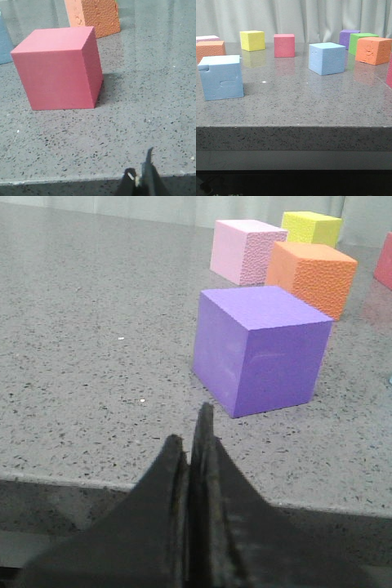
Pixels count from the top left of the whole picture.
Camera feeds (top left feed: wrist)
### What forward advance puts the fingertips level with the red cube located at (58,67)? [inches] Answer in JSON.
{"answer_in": 5}

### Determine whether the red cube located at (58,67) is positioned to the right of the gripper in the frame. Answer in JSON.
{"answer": false}

